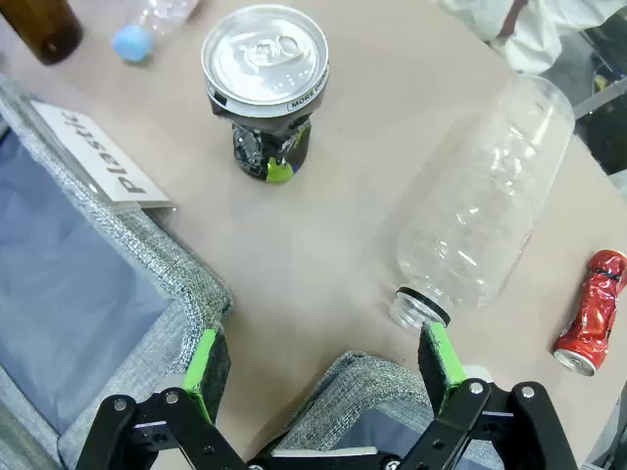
From where the picture was taken, the spot at (125, 379) is about 21 cm away.
The spot at (444, 139) appears at a camera distance of 29 cm.
Depth comparison of the spot at (364, 314) and the spot at (560, 27): the farther is the spot at (560, 27).
In the comparison between the spot at (559, 365) and the spot at (198, 297), the closer to the camera is the spot at (198, 297).
In this image, the depth of the spot at (285, 158) is roughly 23 cm.
